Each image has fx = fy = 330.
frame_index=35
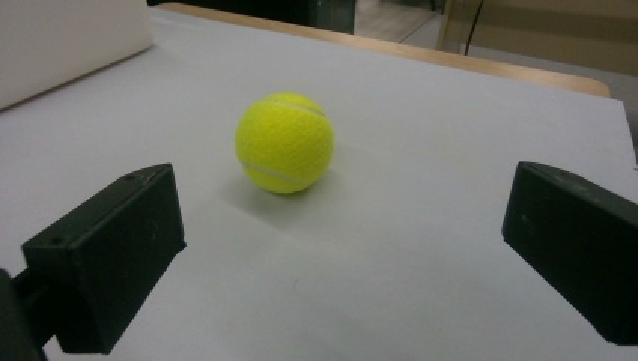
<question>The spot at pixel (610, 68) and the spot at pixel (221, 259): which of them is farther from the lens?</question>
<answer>the spot at pixel (610, 68)</answer>
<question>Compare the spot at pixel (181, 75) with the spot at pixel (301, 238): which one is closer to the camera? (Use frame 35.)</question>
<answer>the spot at pixel (301, 238)</answer>
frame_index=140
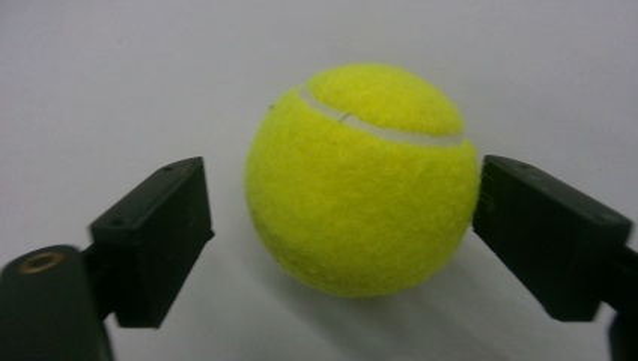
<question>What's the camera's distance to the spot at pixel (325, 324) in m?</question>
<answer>about 0.115m</answer>
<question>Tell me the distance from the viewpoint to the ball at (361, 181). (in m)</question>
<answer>about 0.078m</answer>
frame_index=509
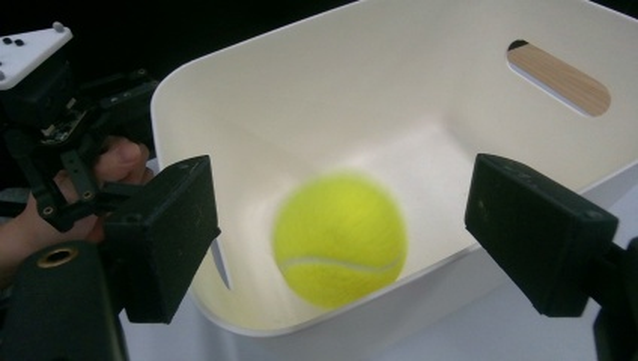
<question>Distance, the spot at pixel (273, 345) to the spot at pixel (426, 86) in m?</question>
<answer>about 0.268m</answer>
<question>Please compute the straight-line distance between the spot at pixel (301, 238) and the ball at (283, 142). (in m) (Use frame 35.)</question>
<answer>about 0.061m</answer>
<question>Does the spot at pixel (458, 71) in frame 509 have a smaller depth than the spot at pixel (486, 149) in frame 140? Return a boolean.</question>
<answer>false</answer>
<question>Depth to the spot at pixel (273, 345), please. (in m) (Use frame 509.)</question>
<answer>about 0.110m</answer>
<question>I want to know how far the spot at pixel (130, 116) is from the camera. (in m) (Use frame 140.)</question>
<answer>about 0.165m</answer>
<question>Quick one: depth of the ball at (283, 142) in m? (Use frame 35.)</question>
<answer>about 0.196m</answer>
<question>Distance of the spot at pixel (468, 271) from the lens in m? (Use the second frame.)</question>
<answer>about 0.118m</answer>
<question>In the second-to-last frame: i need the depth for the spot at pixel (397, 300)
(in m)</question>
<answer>about 0.116m</answer>
